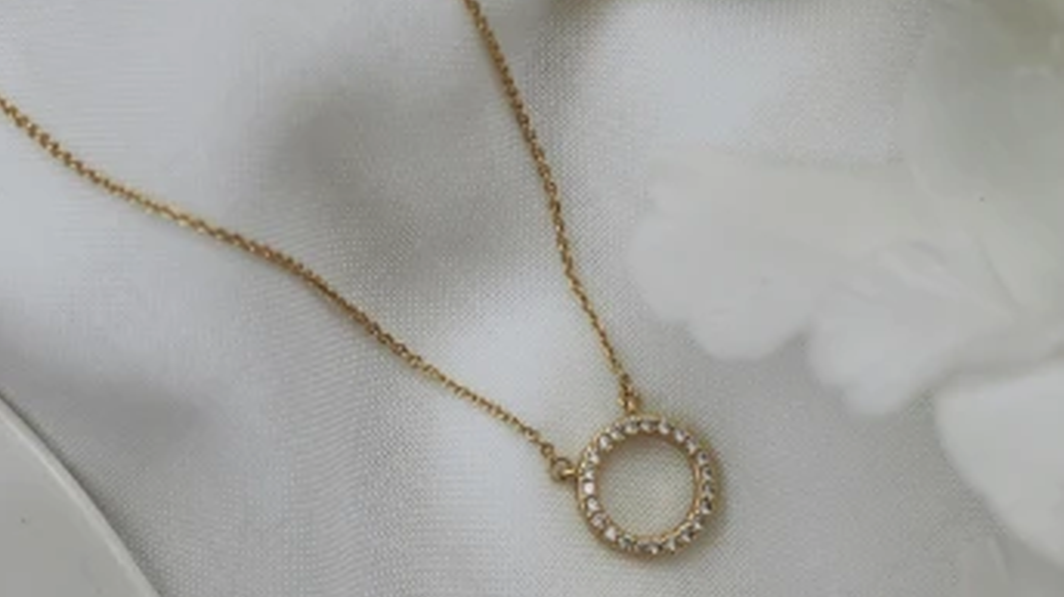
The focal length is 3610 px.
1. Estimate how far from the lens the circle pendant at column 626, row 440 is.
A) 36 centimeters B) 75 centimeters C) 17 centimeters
A) 36 centimeters
